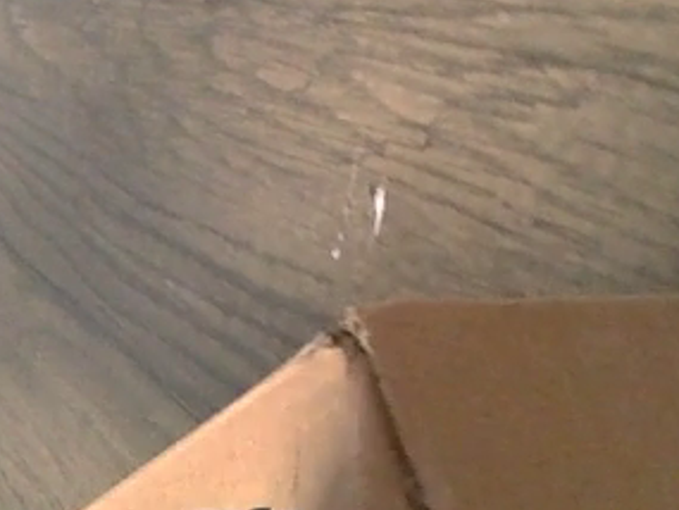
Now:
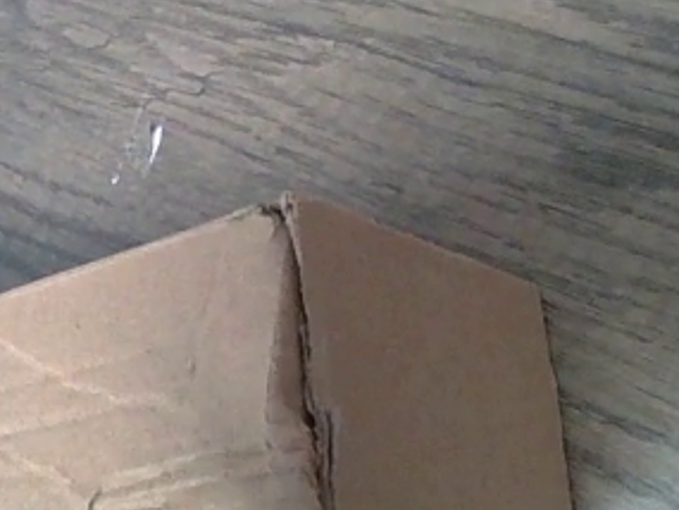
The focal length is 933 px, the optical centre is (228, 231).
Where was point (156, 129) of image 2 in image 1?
[377, 192]
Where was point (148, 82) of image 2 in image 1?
[361, 132]
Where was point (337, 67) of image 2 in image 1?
[606, 109]
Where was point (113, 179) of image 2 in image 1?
[334, 253]
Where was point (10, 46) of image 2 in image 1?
[202, 92]
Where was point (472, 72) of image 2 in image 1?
out of view
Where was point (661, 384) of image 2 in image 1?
out of view
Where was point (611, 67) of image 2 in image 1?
out of view
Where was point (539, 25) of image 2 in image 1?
out of view
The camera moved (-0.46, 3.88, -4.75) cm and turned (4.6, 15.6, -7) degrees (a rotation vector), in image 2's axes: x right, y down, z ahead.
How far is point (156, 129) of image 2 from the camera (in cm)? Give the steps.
In image 1: (377, 192)
Lens distortion: small
Corrected for the turn = (377, 192) rotated by (-4.6, -15.6, 7) degrees = (121, 270)
Parallax in y = 270 - 129 = 141 px
Pixels from centre = 270 - 231 = 39 px
Depth = (focal length * move down - pixels from centre * move ahead) / parallax = (933 * 3.88 - 39 * (-4.75)) / 141 = (3620.04 - (-185.25)) / 141 = 3805.29 / 141 = 27.0 cm
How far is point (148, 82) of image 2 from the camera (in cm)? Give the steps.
In image 1: (361, 132)
Lens distortion: small
Corrected for the turn = (361, 132) rotated by (-4.6, -15.6, 7) degrees = (112, 209)
Parallax in y = 209 - 82 = 127 px
Pixels from centre = 209 - 231 = -22 px
Depth = (focal length * move down - pixels from centre * move ahead) / parallax = (933 * 3.88 - (-22) * (-4.75)) / 127 = (3620.04 - 104.5) / 127 = 3515.54 / 127 = 27.7 cm
